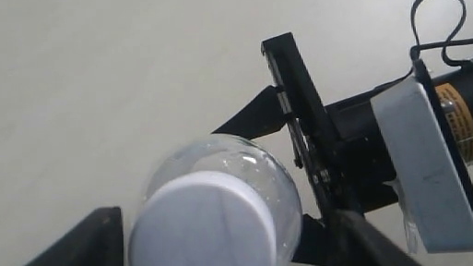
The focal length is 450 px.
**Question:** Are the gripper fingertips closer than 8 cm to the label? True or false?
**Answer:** False

